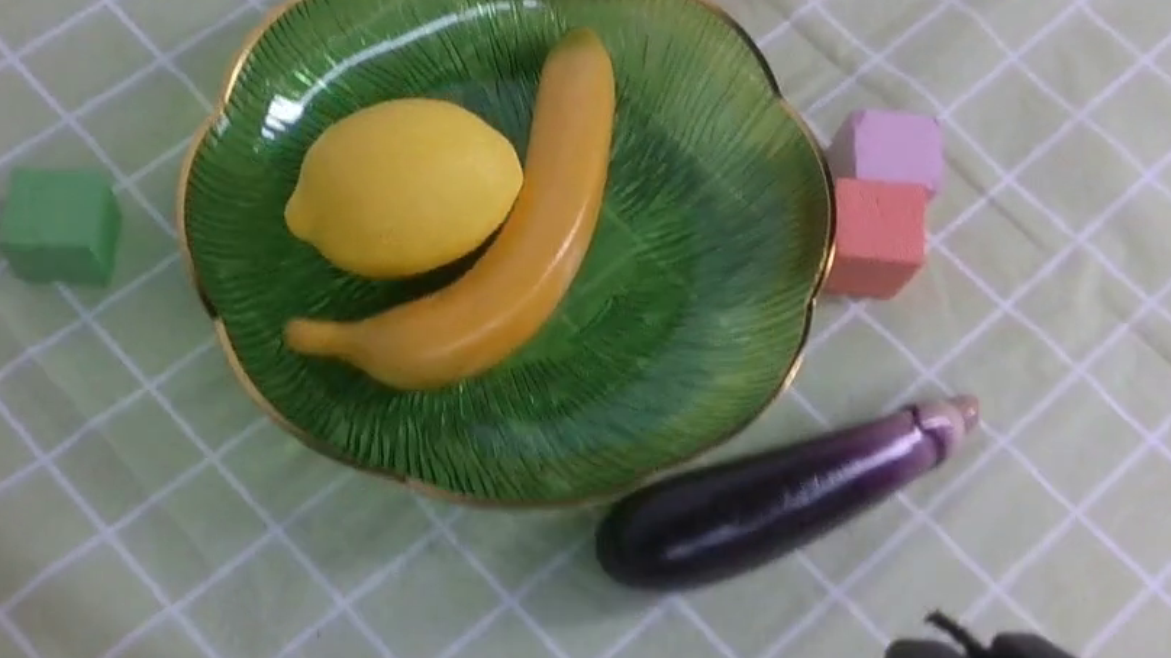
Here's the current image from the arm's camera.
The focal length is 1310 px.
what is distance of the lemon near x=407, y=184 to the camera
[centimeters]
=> about 47.1cm
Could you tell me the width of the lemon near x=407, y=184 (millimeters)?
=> about 74mm
